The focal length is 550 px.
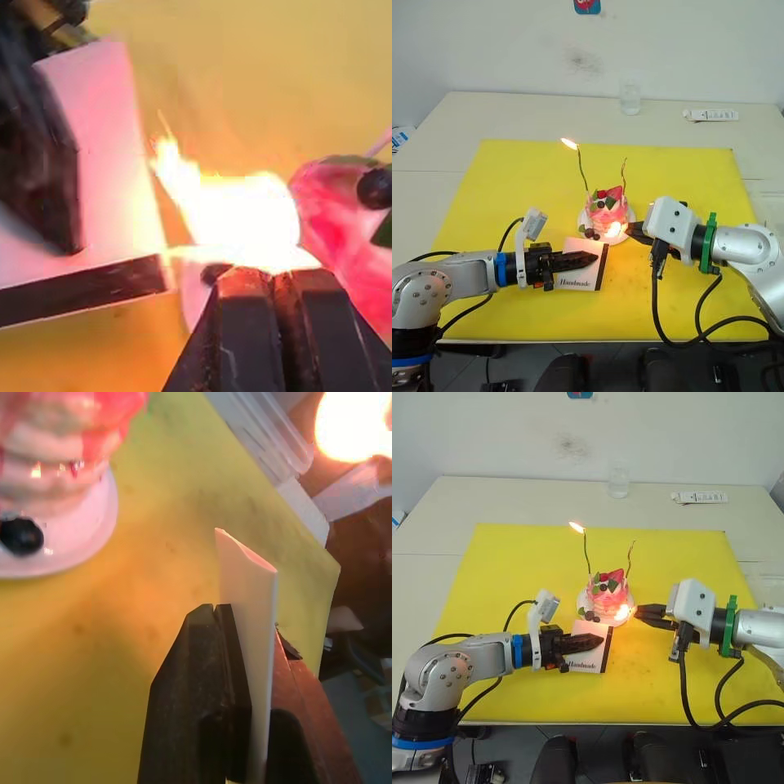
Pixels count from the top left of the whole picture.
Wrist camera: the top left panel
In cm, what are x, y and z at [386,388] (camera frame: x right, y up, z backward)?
(2.3, -2.3, -6.4)

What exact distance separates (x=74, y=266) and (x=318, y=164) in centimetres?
11.8

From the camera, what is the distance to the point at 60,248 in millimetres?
156

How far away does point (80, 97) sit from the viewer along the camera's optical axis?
0.17 m

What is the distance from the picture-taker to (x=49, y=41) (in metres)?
0.18

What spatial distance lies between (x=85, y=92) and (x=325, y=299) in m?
0.12

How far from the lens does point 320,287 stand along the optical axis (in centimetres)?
8.0

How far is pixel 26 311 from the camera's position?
0.16m

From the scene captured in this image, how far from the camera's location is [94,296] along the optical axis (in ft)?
0.52

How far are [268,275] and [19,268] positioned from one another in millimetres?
94

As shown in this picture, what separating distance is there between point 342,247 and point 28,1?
0.444 feet

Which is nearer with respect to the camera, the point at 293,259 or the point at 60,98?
the point at 293,259

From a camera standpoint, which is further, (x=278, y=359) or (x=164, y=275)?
(x=164, y=275)

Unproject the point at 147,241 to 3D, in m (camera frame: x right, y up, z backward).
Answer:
(-0.014, -0.013, -0.156)

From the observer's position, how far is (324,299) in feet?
0.25

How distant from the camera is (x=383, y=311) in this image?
190 mm

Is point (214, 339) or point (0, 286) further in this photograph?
point (0, 286)
